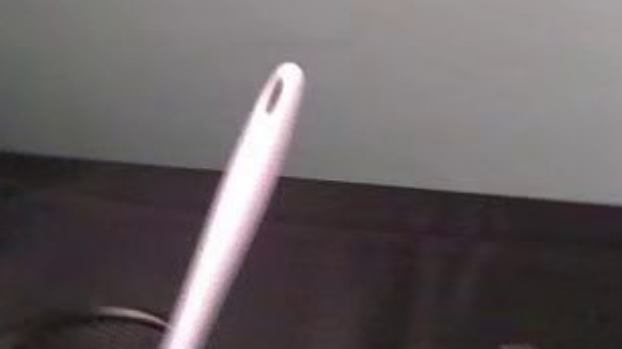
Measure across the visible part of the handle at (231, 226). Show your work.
Actual size ≈ 1.4 cm
Edges: (207, 216), (252, 235)
Size in the image = sqrt((252 - 207)^2 + (235 - 216)^2) = 49 px
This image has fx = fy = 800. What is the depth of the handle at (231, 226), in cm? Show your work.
Depth = focal length * actual size / size in the image = 800 * 1.4 / 49 = 22.9 cm
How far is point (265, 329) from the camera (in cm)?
38.7
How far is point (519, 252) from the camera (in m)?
0.403
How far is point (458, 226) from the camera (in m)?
0.426
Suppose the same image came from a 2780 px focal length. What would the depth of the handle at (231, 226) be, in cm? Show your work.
Depth = focal length * actual size / size in the image = 2780 * 1.4 / 49 = 79.4 cm
